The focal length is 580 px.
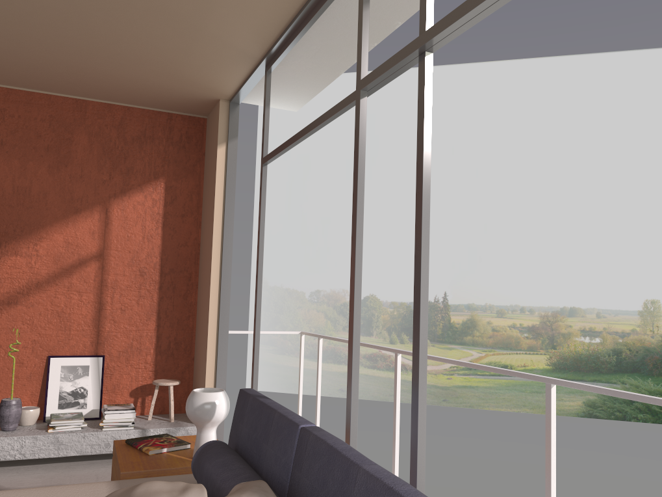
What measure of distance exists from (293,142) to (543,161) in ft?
61.7

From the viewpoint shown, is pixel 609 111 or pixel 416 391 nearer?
pixel 416 391

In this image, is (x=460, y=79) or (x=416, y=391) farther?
(x=460, y=79)

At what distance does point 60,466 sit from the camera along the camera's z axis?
15.1 ft

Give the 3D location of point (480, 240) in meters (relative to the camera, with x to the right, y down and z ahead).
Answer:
(5.43, -0.30, 20.95)

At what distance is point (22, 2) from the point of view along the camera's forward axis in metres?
3.57

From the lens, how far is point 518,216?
67.8 ft

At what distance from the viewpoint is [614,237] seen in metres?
19.7

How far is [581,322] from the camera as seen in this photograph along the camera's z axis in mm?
19757

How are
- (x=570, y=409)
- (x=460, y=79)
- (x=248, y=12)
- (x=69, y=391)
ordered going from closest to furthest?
1. (x=248, y=12)
2. (x=69, y=391)
3. (x=570, y=409)
4. (x=460, y=79)

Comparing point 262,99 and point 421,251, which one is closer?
point 421,251

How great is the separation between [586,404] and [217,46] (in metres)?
19.3

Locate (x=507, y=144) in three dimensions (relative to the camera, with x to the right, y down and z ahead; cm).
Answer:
(644, -378, 2099)

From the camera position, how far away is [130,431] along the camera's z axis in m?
4.72

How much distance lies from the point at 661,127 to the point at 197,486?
71.5ft

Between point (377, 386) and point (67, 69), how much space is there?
18.5m

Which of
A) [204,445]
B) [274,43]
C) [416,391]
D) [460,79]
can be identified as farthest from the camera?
[460,79]

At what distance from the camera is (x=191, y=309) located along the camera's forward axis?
555 centimetres

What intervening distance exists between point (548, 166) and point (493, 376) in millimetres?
7736

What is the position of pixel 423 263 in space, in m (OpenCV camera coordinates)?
(0.35, 0.06, 2.19)

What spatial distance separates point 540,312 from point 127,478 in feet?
63.5

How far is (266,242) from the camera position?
23.3m

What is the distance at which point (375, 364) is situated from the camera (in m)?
21.6
